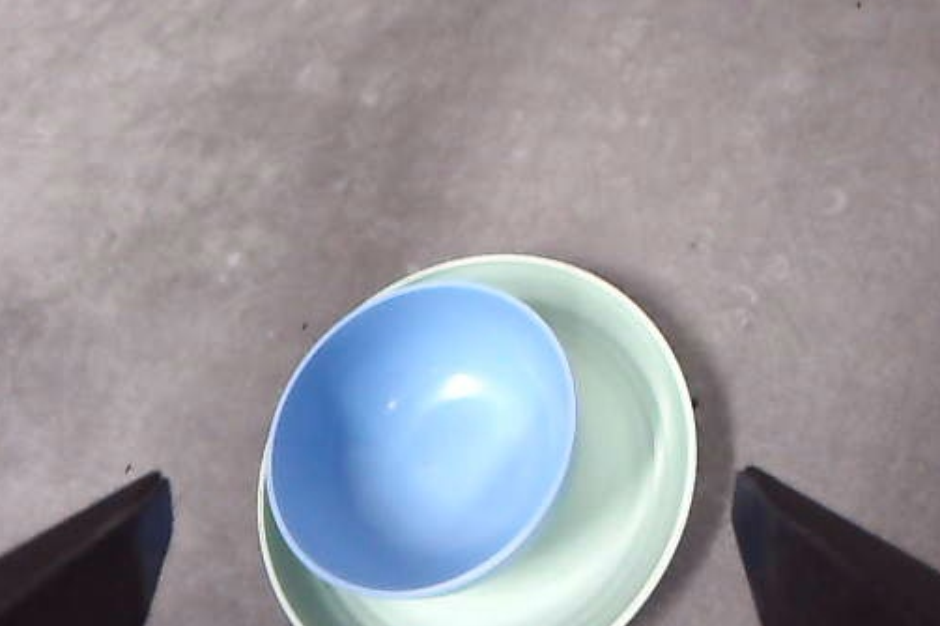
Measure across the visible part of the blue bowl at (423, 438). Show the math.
True size ~ 13.2 cm
Edge pixels: (410, 596), (433, 285)
Size in pixels = sqrt((433 - 410)**2 + (596 - 285)**2) = 312 px
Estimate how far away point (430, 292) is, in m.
0.377
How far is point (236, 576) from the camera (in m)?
0.403
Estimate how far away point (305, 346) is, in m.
0.459
